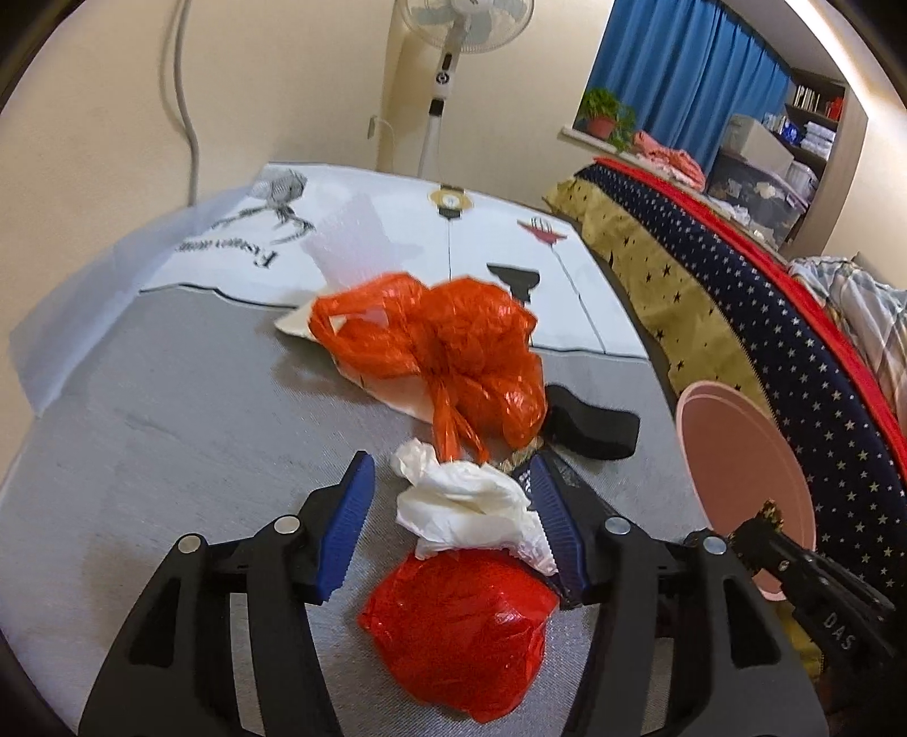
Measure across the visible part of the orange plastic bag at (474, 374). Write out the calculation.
Actual size ≈ 12.2 cm
Opposite edges: (375, 279), (536, 435)
Apparent size = sqrt((536 - 375)^2 + (435 - 279)^2) = 224 px
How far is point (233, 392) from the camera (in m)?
0.173
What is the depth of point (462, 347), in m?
0.175
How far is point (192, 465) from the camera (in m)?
0.136
